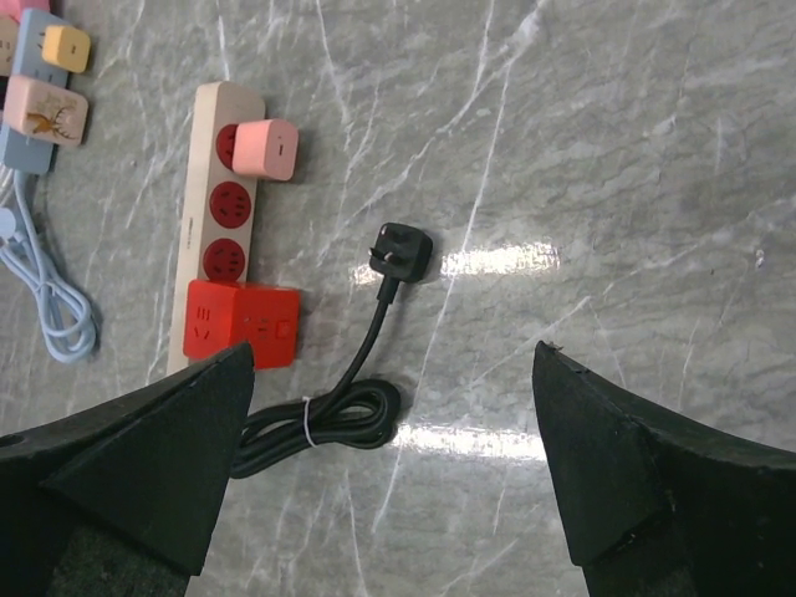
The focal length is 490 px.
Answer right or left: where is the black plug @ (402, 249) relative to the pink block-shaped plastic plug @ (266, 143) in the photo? Right.
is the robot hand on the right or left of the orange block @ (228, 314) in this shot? Right.
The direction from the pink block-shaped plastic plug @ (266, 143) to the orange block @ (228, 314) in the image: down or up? Down.
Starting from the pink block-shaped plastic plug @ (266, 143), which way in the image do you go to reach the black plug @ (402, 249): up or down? Down.
